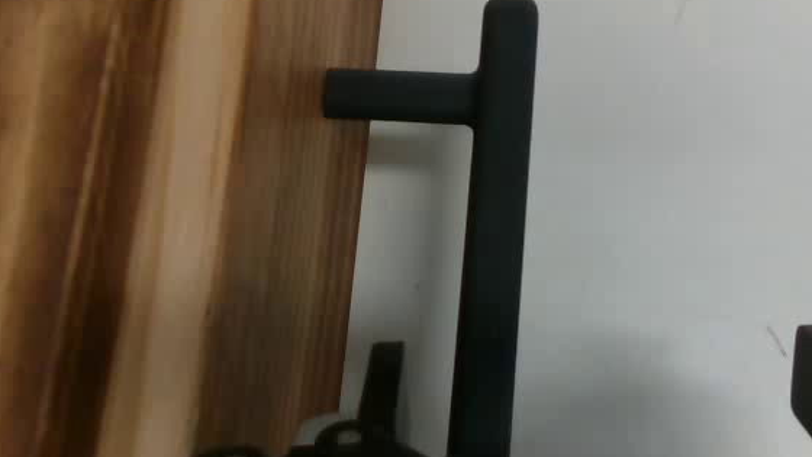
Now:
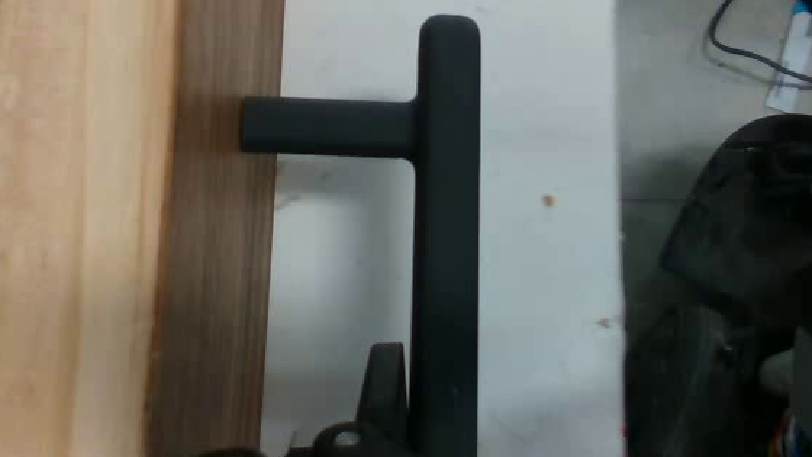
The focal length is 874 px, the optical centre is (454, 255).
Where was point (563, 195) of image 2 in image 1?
out of view
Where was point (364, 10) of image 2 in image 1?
out of view
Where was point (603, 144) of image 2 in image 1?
out of view
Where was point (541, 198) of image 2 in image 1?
out of view
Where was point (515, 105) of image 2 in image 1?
out of view
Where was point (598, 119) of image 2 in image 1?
out of view
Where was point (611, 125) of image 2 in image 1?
out of view
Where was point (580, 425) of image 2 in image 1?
out of view
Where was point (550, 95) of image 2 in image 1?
out of view
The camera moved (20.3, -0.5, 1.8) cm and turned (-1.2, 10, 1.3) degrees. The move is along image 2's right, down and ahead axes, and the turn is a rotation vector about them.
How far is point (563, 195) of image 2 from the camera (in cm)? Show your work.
Match in image 1: out of view, so can't triangulate
Depth by eye ~ 27.6 cm
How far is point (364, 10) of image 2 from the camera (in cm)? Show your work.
Match in image 1: out of view, so can't triangulate
Depth by eye ~ 27.6 cm
